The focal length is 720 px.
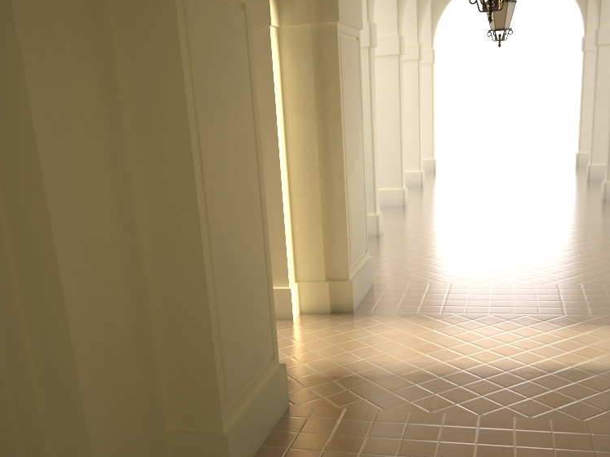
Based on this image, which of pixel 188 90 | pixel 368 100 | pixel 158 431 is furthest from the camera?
pixel 368 100

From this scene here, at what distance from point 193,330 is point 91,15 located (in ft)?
6.95

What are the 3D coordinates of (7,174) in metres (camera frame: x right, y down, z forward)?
(-1.65, -0.29, 4.05)

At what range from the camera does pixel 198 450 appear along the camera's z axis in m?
5.19

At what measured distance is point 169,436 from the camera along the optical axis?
5.23 m

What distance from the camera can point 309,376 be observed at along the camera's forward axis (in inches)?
286

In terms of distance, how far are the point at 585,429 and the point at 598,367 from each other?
4.77 ft

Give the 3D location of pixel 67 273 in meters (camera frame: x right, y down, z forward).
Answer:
(-1.38, 0.26, 4.16)

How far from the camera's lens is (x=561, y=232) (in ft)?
44.8

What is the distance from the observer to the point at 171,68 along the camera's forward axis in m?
4.74

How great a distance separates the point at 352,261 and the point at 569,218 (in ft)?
24.2

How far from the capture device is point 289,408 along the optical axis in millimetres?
6514

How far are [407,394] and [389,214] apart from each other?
35.1ft

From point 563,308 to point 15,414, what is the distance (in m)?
6.97

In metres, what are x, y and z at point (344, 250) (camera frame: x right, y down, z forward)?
(0.51, 0.30, 9.36)

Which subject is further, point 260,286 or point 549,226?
point 549,226

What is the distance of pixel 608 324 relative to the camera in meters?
8.28

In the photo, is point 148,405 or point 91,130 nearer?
point 91,130

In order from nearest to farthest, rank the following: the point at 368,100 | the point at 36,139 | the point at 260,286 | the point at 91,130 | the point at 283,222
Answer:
the point at 36,139
the point at 91,130
the point at 260,286
the point at 283,222
the point at 368,100

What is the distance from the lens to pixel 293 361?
775 cm

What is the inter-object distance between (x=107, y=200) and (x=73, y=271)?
599 millimetres

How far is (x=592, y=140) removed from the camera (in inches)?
802

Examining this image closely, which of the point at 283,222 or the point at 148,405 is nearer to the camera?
the point at 148,405
